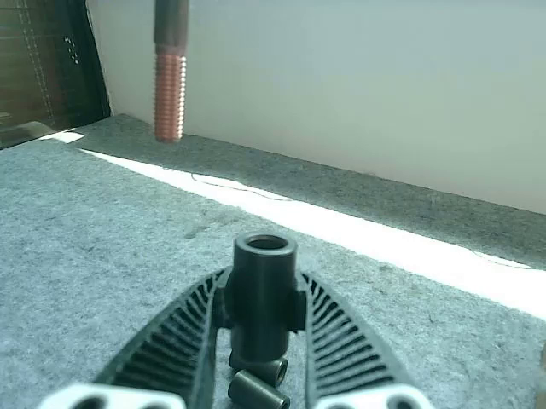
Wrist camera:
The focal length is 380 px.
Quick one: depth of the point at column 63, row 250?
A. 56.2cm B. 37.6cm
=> B
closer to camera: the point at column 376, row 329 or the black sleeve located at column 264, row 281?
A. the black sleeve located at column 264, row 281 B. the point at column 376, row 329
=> A
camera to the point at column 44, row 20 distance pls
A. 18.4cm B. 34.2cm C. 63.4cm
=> C
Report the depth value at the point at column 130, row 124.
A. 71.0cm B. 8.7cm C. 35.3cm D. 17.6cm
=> A
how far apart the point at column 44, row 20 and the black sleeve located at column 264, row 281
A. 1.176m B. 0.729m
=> B
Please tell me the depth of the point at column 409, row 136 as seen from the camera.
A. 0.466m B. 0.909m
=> A
